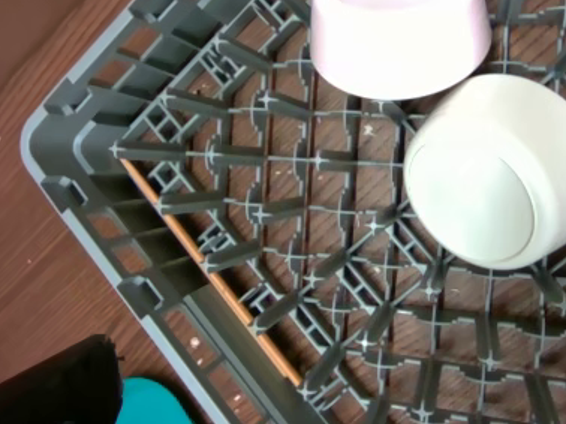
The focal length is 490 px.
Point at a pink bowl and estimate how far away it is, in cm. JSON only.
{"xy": [402, 21], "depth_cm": 26.4}
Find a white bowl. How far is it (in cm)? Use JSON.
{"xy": [505, 164], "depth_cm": 24.8}
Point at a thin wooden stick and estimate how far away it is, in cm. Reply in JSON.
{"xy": [271, 351], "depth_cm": 38.5}
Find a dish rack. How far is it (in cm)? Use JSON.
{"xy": [364, 346], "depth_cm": 38.4}
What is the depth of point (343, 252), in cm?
38.3
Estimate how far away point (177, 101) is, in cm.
37.8
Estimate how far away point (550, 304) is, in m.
0.35
